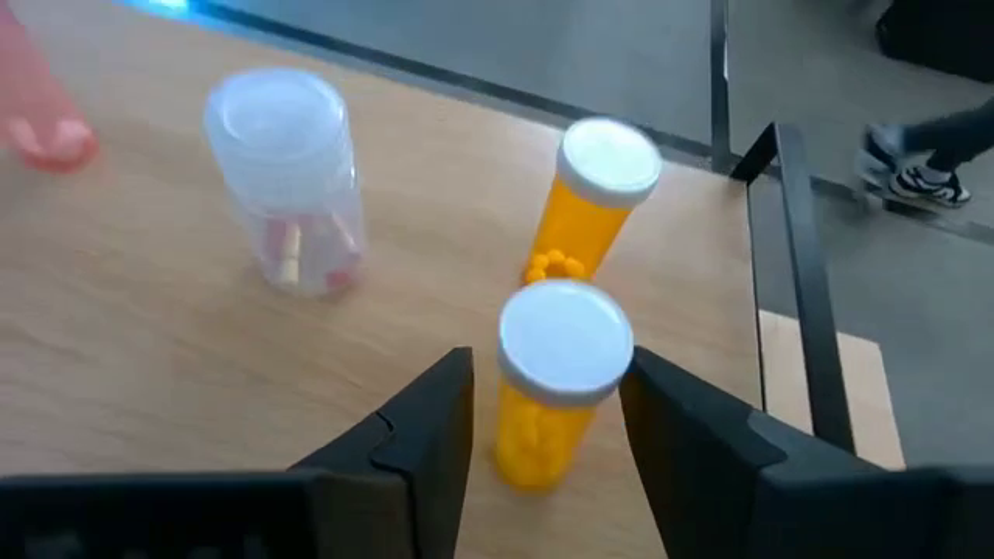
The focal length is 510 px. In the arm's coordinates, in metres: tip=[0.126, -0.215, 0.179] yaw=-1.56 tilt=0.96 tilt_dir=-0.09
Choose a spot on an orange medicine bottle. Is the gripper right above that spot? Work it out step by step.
Orange medicine bottle: at (535, 427)
Going straight down, the gripper lands at: (556, 365)
Error right in the picture ≈ -0.004 m
Error up in the picture ≈ -0.013 m
Picture right, in the arm's axes = (cos(yaw), sin(yaw)) = (cos(-1.56), sin(-1.56)) = (0.011, -1.000)
Picture up, in the arm's axes = (-sin(yaw), cos(yaw)) = (1.000, 0.011)
Move = error right · picture right + error up · picture up = -0.004 · (0.011, -1.000) + (-0.013) · (1.000, 0.011) = (-0.013, 0.004) m
Goal = tip + move = (0.126, -0.215) + (-0.013, 0.004) = (0.113, -0.211) m
Length of the move = √((-0.013)² + 0.004²) = 0.014 m
Lined up (within 0.02 m)? 0.014 < 0.02, so yes
